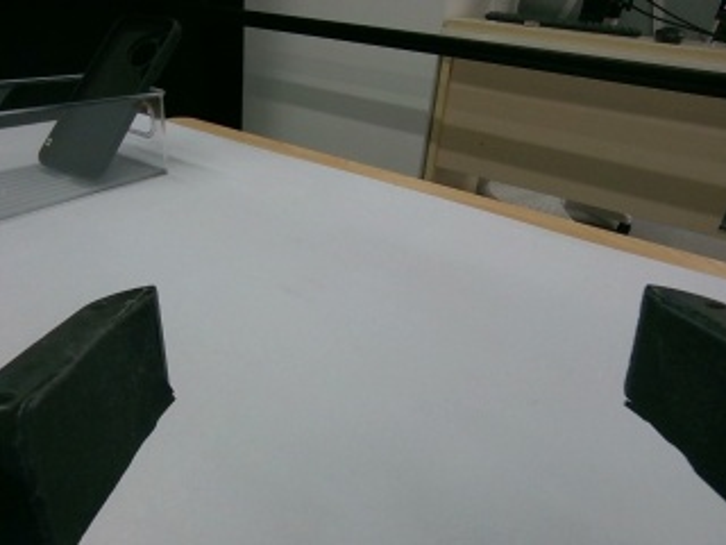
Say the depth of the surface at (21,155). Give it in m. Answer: 0.343 m
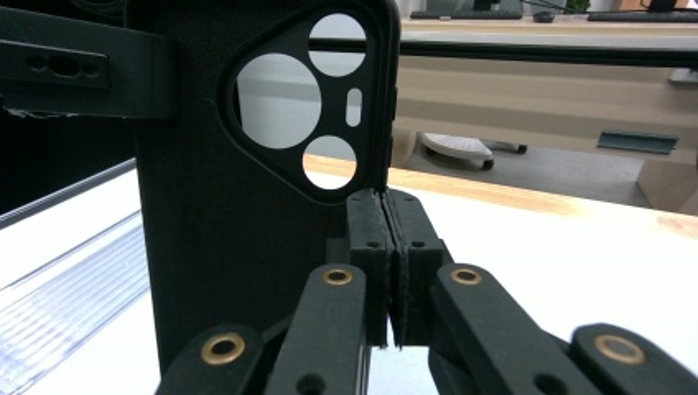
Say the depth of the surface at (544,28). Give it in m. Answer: 1.165 m
